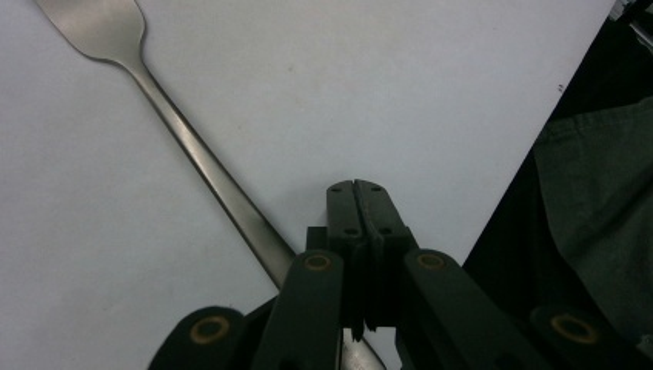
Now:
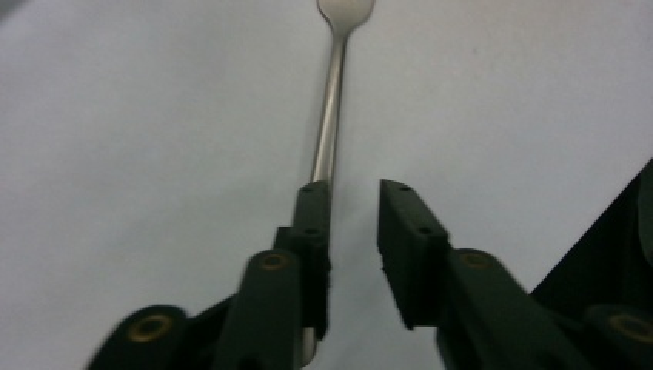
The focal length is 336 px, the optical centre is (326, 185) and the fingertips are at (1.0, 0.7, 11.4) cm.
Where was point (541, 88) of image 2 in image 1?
[382, 102]
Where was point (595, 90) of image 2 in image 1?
[446, 95]
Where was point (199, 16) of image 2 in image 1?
out of view
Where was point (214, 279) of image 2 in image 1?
out of view
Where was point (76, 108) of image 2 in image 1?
out of view
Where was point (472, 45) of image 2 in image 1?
[286, 62]
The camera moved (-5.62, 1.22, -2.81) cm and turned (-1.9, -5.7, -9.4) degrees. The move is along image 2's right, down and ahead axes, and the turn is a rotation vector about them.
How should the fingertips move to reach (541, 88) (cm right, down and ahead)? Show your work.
In image 1: (382, 102)
Lens distortion: small
With the camera's turn undone = (382, 102) rotated by (1.9, 5.7, 9.4) degrees = (432, 101)
Shift in x = 432 − 541 = -109 px
Pixels from centre = 432 − 326 = 106 px
Depth = (focal length × move right − pixels from centre × move ahead) ÷ shift = (336 × (-5.62) − 106 × (-2.81)) ÷ (-109) = (-1888.32 − (-297.86)) ÷ (-109) = -1590.46 ÷ (-109) = 14.6 cm
Right of the camera ≈ 9.5 cm
Down from the camera ≈ -4.3 cm
From the fingertips = (right, down, depth) − fingertips = (9.5, -4.3, 14.6) − (1.0, 0.7, 11.4) = (8.5, -5.0, 3.2) cm
Between the fingers? no
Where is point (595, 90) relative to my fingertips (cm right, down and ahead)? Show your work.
In image 1: (446, 95)
Lens distortion: small
With the camera's turn undone = (446, 95) rotated by (1.9, 5.7, 9.4) degrees = (501, 104)
Shift in x = 501 − 595 = -94 px
Pixels from centre = 501 − 326 = 175 px
Depth = (focal length × move right − pixels from centre × move ahead) ÷ shift = (336 × (-5.62) − 175 × (-2.81)) ÷ (-94) = (-1888.32 − (-491.75)) ÷ (-94) = -1396.57 ÷ (-94) = 14.9 cm
Right of the camera ≈ 12.1 cm
Down from the camera ≈ -4.3 cm
From the fingertips = (right, down, depth) − fingertips = (12.1, -4.3, 14.9) − (1.0, 0.7, 11.4) = (11.1, -5.0, 3.5) cm
Between the fingers? no
